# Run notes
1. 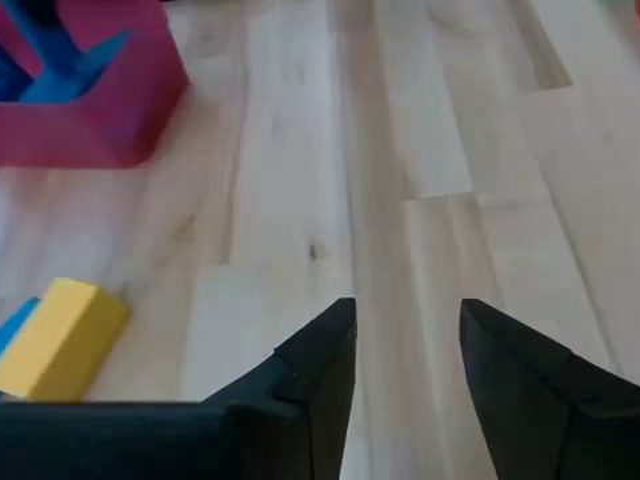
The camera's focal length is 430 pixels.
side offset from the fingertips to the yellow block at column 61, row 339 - 0.17 m left
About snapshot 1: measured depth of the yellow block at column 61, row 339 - 0.22 m
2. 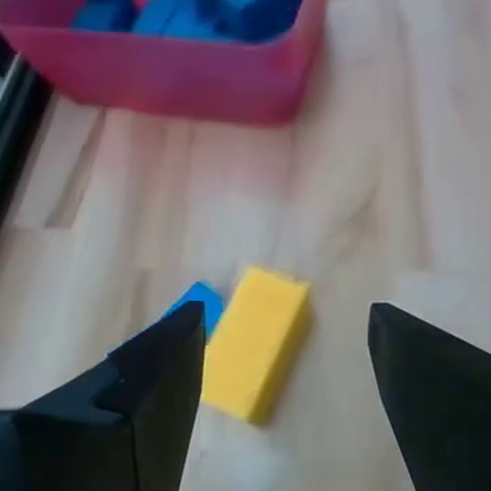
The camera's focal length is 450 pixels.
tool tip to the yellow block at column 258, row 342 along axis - 0.07 m
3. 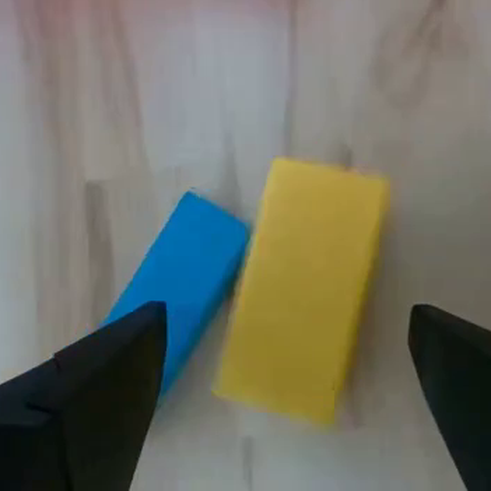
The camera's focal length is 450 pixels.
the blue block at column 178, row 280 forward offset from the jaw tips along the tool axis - 0.02 m
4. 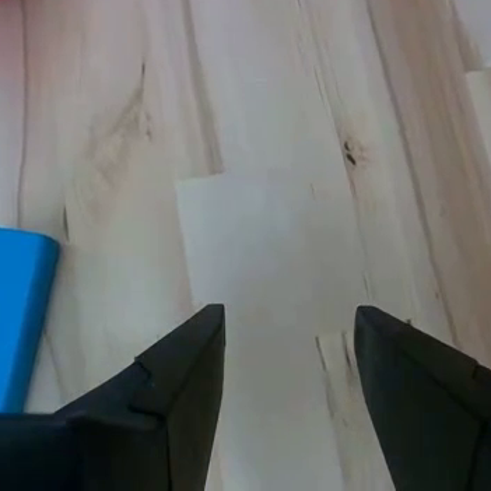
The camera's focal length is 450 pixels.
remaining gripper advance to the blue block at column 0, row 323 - 0.04 m
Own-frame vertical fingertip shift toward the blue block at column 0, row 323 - down
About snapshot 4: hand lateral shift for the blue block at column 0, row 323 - 0.10 m left
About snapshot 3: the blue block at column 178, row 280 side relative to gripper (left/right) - left
